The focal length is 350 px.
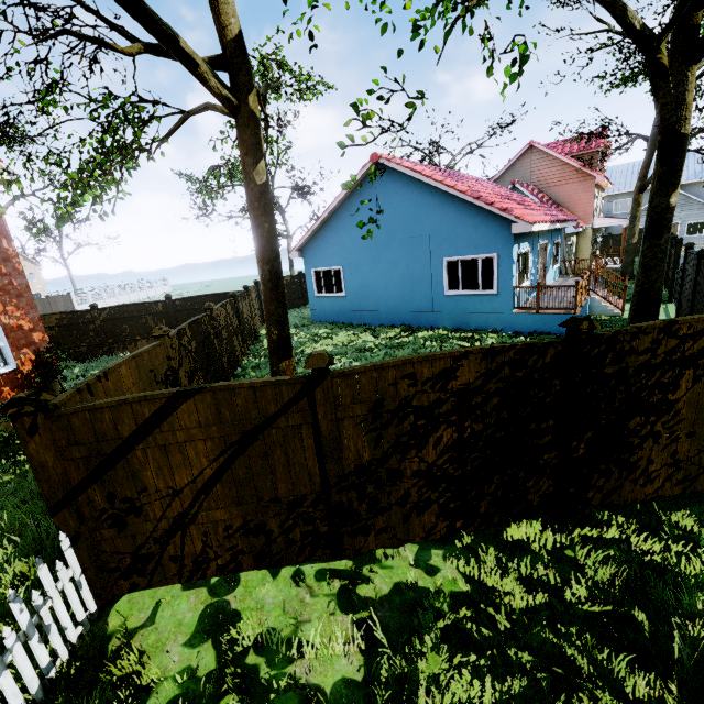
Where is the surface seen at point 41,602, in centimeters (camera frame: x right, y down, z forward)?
(-285, 229, 322)

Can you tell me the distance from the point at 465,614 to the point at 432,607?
409mm

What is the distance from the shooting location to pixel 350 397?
3777 millimetres

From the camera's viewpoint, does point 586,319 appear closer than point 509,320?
Yes

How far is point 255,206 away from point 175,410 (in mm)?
4006

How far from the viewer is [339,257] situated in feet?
54.0

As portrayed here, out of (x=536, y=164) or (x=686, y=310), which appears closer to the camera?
(x=686, y=310)

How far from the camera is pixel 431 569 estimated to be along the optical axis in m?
4.25

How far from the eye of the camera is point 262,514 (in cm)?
404

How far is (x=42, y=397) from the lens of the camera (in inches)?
135

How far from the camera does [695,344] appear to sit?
4.09 metres

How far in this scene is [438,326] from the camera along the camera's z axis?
14383 mm

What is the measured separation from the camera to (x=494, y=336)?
486 inches

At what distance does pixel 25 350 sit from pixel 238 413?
10.3 meters

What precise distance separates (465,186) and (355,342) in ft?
23.3

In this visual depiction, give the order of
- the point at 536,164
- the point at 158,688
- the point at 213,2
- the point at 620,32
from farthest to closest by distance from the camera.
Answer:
the point at 536,164 → the point at 620,32 → the point at 213,2 → the point at 158,688

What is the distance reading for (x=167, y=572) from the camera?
13.5 feet

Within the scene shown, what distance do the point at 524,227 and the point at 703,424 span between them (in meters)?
8.48

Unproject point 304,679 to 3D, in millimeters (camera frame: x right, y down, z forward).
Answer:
(-398, 2722, 2928)

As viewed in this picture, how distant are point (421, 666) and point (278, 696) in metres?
1.25

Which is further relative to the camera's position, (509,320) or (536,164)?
(536,164)

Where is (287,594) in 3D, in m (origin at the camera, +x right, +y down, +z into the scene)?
(-0.72, 2.71, 3.93)

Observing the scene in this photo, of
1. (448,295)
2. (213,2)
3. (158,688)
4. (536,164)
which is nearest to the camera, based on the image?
(158,688)
